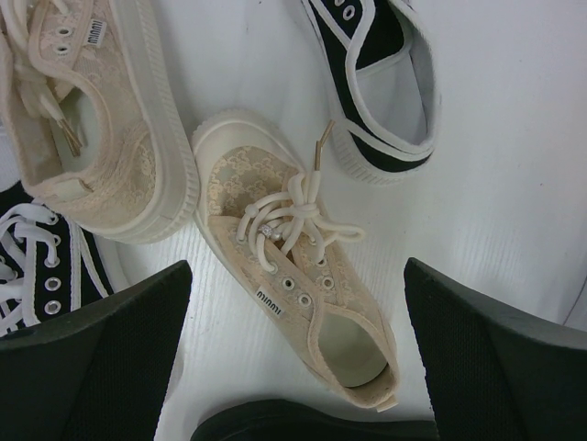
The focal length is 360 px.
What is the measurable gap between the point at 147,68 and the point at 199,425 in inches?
11.16

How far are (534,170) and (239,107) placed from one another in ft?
0.899

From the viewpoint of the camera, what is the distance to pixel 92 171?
177mm

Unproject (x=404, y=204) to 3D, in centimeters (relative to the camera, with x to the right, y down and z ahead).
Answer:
(9.5, -1.6, 32.2)

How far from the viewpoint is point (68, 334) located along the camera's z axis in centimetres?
7.5

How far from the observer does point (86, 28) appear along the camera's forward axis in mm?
205

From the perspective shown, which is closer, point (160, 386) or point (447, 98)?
point (160, 386)

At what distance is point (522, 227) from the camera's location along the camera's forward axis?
33.6 centimetres

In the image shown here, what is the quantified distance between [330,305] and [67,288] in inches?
6.97

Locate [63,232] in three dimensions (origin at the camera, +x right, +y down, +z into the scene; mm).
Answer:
(-160, 7, 242)

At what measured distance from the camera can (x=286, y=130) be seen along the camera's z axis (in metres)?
0.305

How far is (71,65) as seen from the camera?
0.627 feet

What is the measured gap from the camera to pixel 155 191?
211mm

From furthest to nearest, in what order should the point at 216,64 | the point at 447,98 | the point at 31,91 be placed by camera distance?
the point at 447,98 > the point at 216,64 > the point at 31,91

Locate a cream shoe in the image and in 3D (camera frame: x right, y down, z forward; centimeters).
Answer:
[293, 284], at (-0.3, 4.2, 24.5)

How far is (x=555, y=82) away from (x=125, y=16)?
36.0cm

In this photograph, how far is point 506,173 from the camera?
0.329 metres

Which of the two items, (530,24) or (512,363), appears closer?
(512,363)
